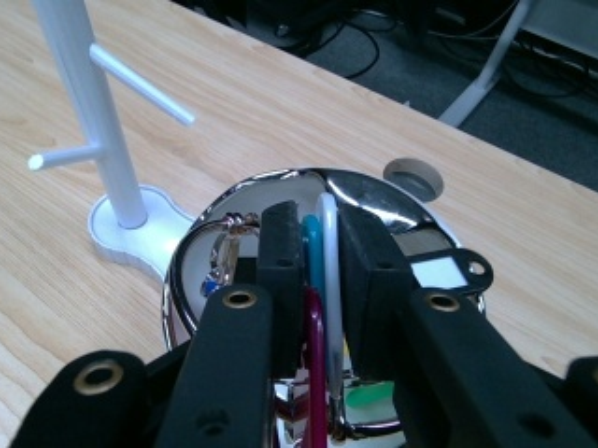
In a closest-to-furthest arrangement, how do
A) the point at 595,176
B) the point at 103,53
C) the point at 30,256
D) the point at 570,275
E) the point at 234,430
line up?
the point at 234,430 → the point at 103,53 → the point at 30,256 → the point at 570,275 → the point at 595,176

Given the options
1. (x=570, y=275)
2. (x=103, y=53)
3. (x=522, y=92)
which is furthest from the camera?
(x=522, y=92)

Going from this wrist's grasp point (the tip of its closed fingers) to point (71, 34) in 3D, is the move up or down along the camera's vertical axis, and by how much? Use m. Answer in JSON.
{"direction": "up", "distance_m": 0.087}

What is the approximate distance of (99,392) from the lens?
0.180 ft

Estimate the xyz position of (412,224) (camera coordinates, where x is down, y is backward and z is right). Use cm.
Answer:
(0.0, -15.7, 4.3)

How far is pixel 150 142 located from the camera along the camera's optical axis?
1.108ft

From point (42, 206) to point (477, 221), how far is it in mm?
325

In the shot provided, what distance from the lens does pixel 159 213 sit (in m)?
0.28

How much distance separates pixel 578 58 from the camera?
5.163 ft

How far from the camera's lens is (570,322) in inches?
10.66

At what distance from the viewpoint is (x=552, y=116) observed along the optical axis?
57.49 inches

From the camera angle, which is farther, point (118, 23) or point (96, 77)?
point (118, 23)

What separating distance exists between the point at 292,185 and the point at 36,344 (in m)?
0.18

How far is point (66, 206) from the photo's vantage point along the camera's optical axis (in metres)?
0.29

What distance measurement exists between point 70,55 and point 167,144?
16.6 cm

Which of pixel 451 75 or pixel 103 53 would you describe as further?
pixel 451 75

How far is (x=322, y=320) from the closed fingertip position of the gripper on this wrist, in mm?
27

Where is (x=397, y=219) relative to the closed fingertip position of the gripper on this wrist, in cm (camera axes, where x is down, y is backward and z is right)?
(-0.8, -4.5, 3.3)

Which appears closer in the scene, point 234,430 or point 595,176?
point 234,430

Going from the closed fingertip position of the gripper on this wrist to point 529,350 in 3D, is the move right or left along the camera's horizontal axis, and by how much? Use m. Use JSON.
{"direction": "right", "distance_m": 0.139}

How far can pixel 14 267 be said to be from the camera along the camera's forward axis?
0.848 feet

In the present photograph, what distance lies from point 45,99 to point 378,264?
390 mm

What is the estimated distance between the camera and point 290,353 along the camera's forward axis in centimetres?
7.9

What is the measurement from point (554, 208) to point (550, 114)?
1384 mm

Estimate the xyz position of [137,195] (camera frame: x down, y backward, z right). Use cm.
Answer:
(-1.8, -25.4, -10.3)

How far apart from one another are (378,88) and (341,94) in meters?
1.18

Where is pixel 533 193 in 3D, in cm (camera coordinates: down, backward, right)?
(-2.5, -33.7, 19.1)
